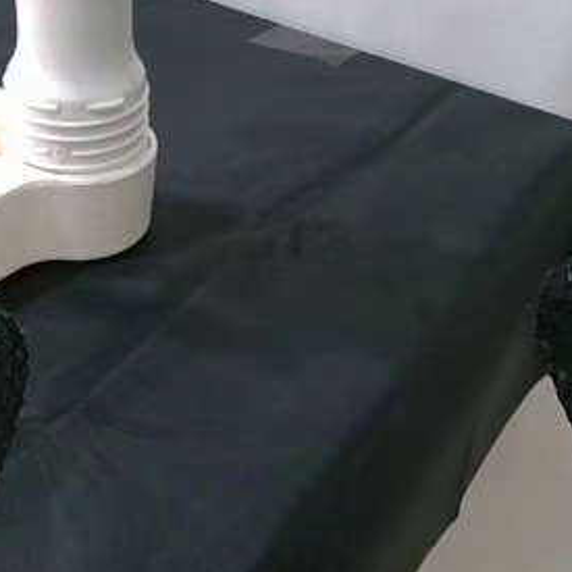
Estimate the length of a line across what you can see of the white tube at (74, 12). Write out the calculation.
True size ≈ 3.7 cm
Opposite edges: (17, 17), (129, 9)
Apparent size = √((129 − 17)² + (17 − 9)²) = 112 px
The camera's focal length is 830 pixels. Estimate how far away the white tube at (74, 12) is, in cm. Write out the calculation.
Depth = focal length × true size / apparent size = 830 × 3.7 / 112 = 27.4 cm
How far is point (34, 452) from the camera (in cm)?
23.3
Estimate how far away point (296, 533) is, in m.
0.234
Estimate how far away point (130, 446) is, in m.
0.237
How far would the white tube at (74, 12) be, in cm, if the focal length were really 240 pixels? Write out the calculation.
Depth = focal length × true size / apparent size = 240 × 3.7 / 112 = 7.9 cm
